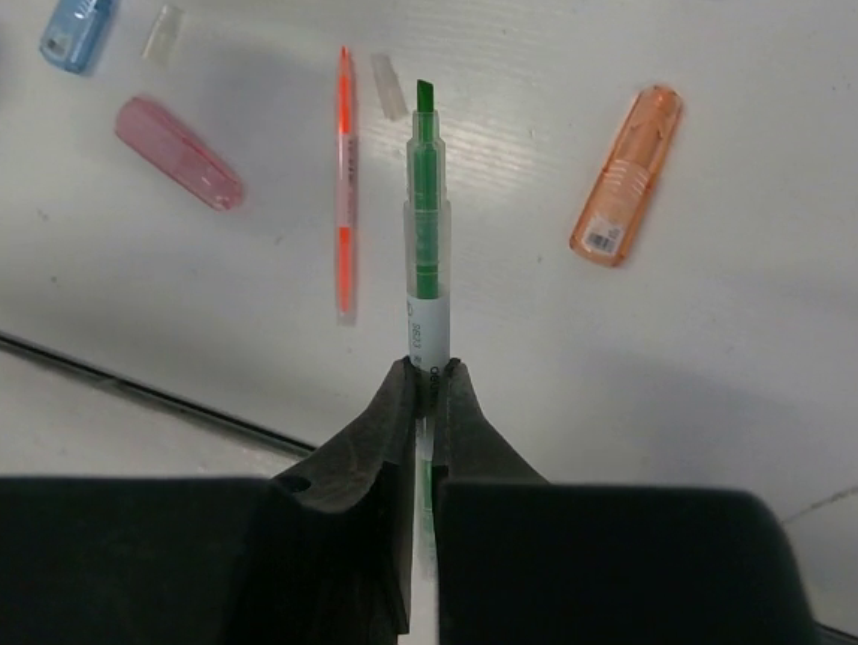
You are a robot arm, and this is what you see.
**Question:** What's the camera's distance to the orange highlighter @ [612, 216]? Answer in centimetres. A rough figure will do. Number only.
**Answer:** 27

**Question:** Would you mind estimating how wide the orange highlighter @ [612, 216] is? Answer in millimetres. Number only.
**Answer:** 24

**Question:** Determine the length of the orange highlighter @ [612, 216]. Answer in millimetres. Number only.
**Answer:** 85

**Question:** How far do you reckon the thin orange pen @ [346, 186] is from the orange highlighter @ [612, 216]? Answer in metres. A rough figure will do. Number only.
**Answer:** 0.14

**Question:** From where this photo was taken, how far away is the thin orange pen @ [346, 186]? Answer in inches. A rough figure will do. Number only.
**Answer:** 12

